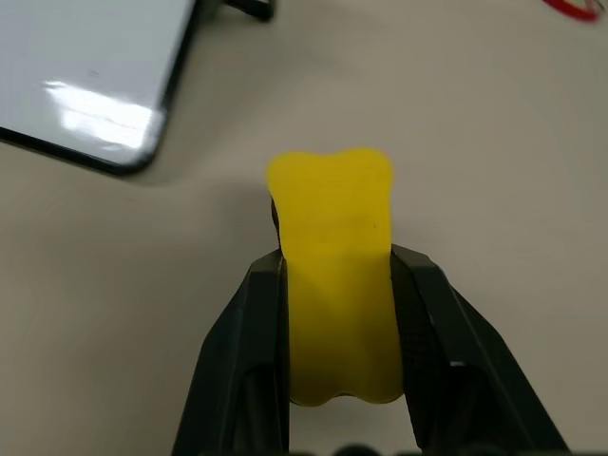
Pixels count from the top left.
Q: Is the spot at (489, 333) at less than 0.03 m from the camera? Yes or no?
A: no
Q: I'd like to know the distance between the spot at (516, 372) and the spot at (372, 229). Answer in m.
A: roughly 0.043 m
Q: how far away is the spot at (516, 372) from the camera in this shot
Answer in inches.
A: roughly 2.4 in
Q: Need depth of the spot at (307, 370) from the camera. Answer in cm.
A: roughly 8.3 cm
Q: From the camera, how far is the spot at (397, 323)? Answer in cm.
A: roughly 8.4 cm
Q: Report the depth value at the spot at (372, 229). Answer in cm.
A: roughly 9.2 cm
